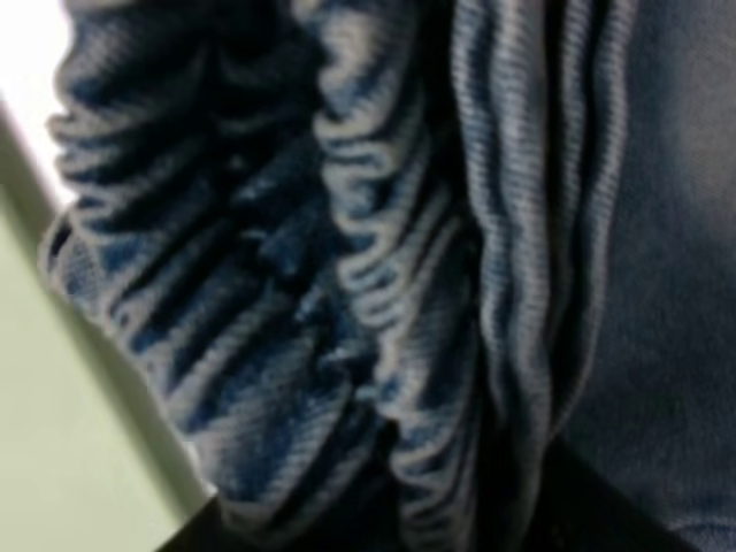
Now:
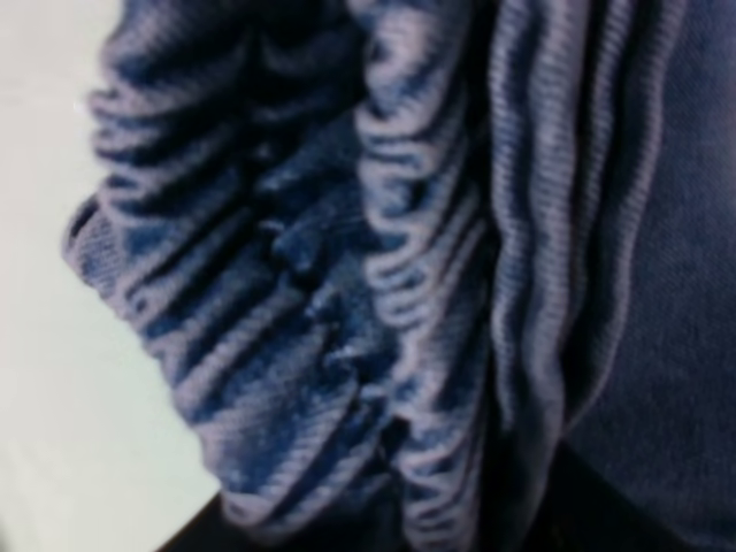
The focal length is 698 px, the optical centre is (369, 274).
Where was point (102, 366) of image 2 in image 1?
out of view
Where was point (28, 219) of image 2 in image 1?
out of view
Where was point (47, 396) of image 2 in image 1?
out of view
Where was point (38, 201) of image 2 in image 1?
out of view
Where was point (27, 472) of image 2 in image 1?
out of view
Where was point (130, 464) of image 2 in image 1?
out of view
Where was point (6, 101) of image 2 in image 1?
out of view
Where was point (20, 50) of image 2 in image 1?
out of view
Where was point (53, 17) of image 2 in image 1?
out of view
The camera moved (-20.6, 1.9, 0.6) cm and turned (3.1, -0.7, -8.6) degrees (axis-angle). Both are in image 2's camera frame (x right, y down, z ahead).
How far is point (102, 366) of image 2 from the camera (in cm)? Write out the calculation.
In image 1: out of view, so can't triangulate
Estimated depth ≈ 21.8 cm
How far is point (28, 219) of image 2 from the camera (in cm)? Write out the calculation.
In image 1: out of view, so can't triangulate
Estimated depth ≈ 20.7 cm
